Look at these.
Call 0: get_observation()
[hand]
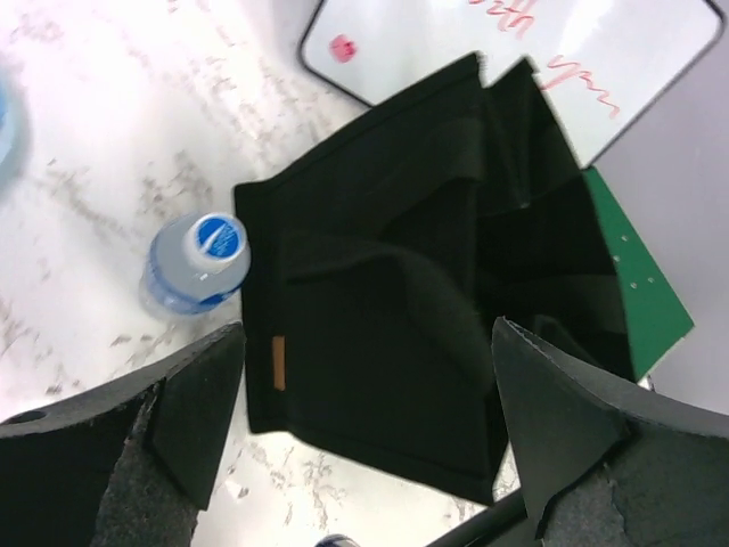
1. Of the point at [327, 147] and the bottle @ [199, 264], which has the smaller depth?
bottle @ [199, 264]
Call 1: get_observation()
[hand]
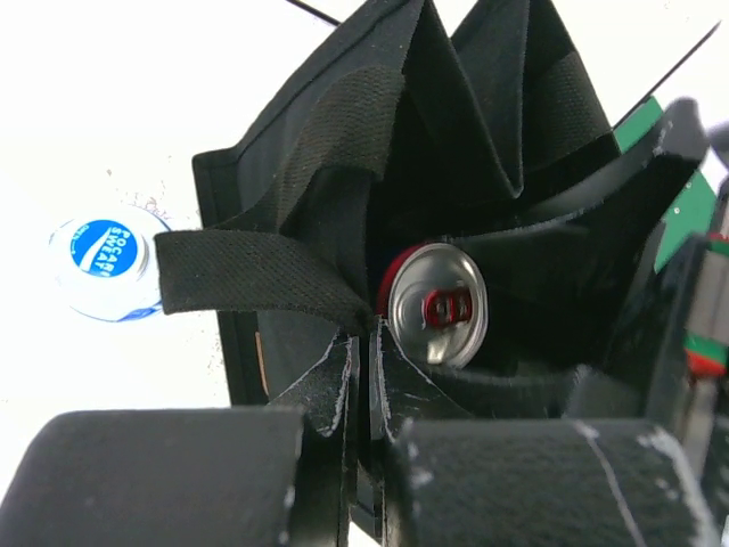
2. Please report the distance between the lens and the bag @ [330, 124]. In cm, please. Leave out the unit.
14.9
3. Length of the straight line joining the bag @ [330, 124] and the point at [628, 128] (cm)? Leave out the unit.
51.4
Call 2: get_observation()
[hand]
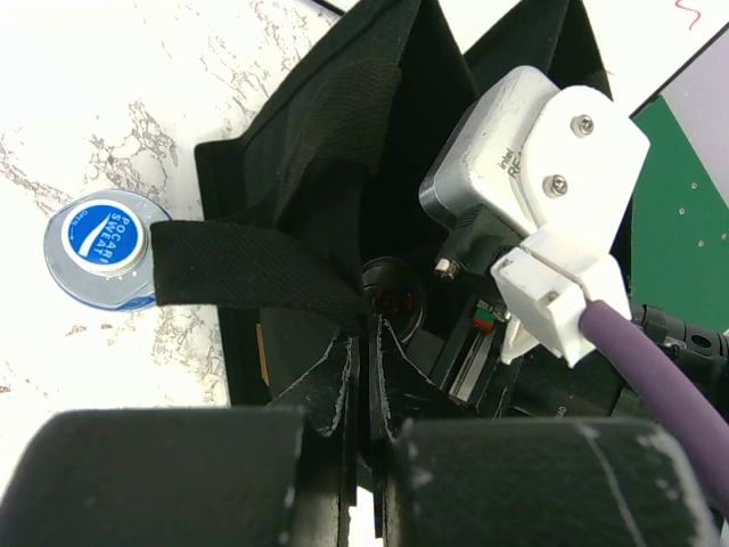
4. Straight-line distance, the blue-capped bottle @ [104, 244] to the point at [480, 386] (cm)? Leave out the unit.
15.5
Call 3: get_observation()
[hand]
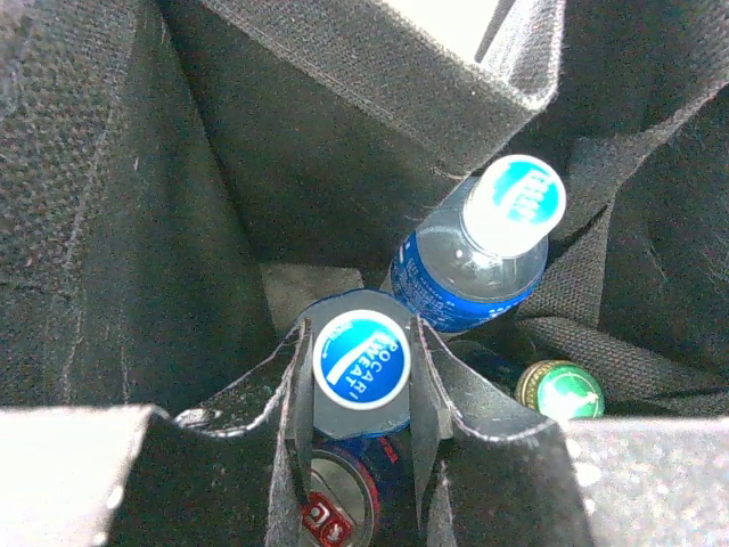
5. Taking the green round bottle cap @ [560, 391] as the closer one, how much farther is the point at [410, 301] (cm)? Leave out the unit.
5.5
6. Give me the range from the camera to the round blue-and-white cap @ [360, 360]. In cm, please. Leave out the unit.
13.0
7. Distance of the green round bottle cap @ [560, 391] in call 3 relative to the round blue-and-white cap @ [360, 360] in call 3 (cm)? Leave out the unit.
7.5
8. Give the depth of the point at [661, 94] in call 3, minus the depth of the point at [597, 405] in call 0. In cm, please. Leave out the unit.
4.0
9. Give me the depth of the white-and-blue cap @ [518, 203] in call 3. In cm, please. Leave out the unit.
14.5
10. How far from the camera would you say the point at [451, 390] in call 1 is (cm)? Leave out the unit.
13.6
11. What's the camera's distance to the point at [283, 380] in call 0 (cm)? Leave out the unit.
42.6
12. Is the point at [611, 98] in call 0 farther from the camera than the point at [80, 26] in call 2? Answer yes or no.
yes
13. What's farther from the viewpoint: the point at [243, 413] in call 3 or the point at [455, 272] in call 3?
point at [455, 272] in call 3
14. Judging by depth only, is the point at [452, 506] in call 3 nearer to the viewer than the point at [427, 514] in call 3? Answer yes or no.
yes
